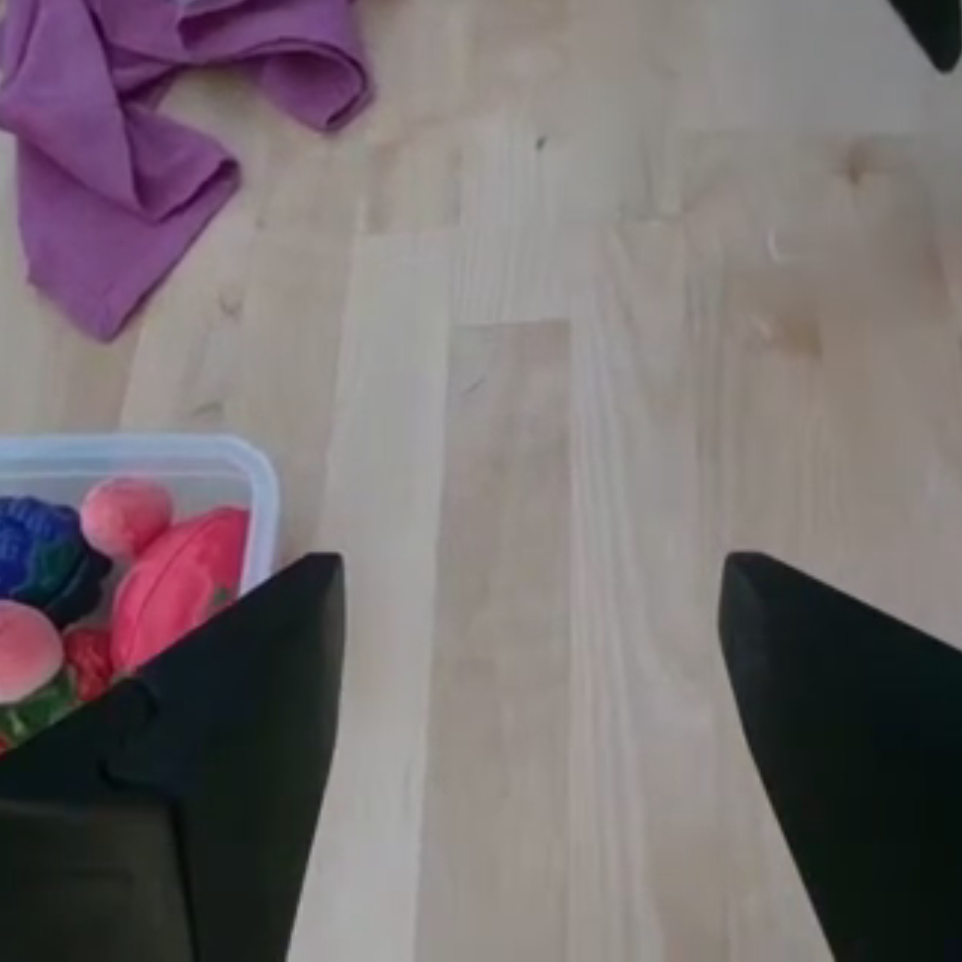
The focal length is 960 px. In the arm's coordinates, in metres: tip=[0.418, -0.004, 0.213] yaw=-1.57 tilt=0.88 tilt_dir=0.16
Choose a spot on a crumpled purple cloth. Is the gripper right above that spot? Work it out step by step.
Crumpled purple cloth: pixel (182, 54)
Where the gripper would land: (625, 843)
Offset right in the image ≈ -0.181 m
Offset up in the image ≈ 0.360 m
Image right, in the arm's axes = (cos(yaw), sin(yaw)) = (cos(-1.57), sin(-1.57)) = (0.001, -1.000)
Image up, in the arm's axes = (-sin(yaw), cos(yaw)) = (1.000, 0.001)
Move = offset right * image right + offset up * image up = -0.181 * (0.001, -1.000) + 0.360 * (1.000, 0.001) = (0.360, 0.181) m
Target = tip + move = (0.418, -0.004) + (0.360, 0.181) = (0.778, 0.177) m
Length of the move = sqrt(0.360^2 + 0.181^2) = 0.403 m
Lined up (within 0.02 m)? 0.403 >= 0.02, so no
